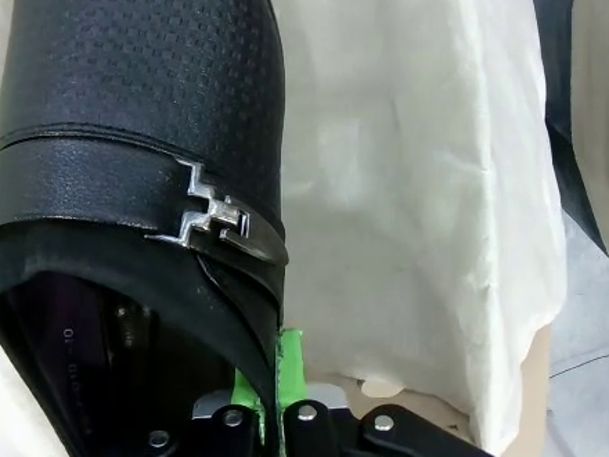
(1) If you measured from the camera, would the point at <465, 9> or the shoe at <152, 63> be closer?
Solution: shoe at <152, 63>
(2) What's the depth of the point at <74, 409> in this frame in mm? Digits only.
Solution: 117
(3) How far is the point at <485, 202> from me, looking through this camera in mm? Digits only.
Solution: 160
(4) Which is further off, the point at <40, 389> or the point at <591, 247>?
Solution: point at <591, 247>
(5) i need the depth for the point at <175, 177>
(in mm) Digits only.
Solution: 104
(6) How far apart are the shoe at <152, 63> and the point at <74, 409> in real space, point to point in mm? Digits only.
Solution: 91
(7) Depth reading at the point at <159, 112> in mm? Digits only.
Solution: 108
